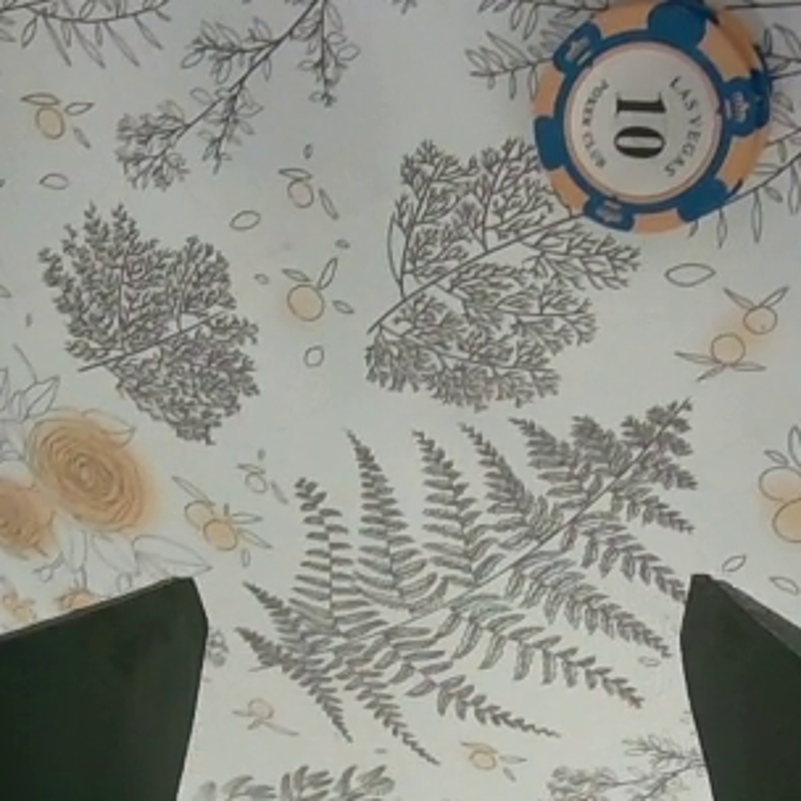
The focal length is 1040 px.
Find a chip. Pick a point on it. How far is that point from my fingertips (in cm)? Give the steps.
Where the fingertips would meet: pixel (439, 608), depth ≈ 14.9 cm
Chip: pixel (654, 93), depth ≈ 18.1 cm
Ahead = object depth - fingertip depth = 18.1 - 14.9 = 3.2 cm
Right of the fingertips ≈ 3.7 cm
Down from the fingertips ≈ -8.6 cm
Total distance = √(ahead² + right² + down²) = √(3.2² + 3.7² + (-8.6)²) = 9.9 cm
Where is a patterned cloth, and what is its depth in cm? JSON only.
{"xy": [227, 264], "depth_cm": 24.2}
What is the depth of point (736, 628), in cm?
12.4
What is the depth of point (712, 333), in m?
0.210
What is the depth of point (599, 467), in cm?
23.6
